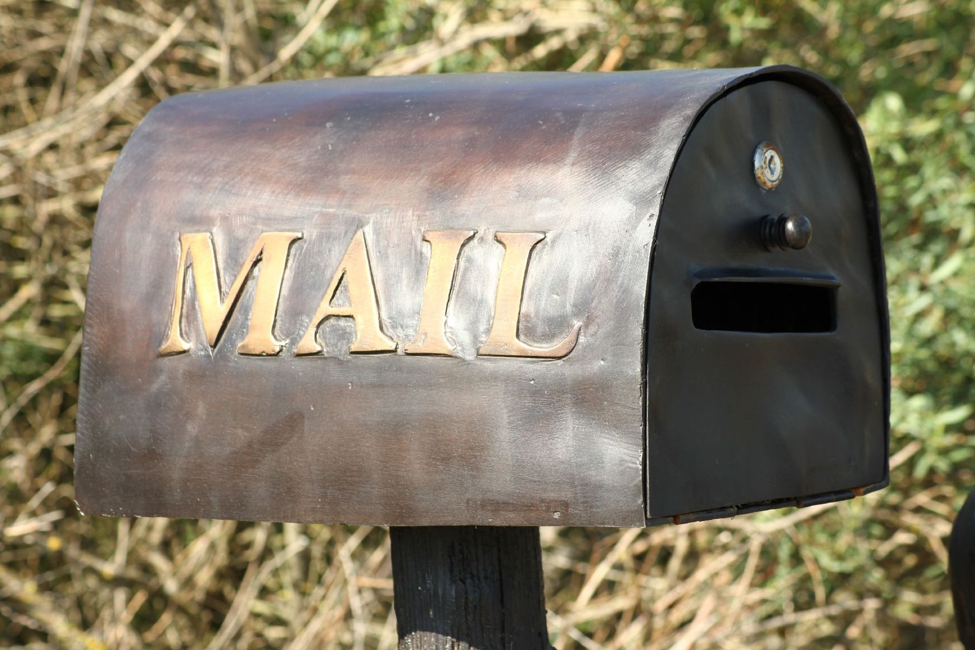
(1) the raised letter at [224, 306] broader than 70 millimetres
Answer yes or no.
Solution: yes
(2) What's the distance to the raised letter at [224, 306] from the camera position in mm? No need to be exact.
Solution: 1016
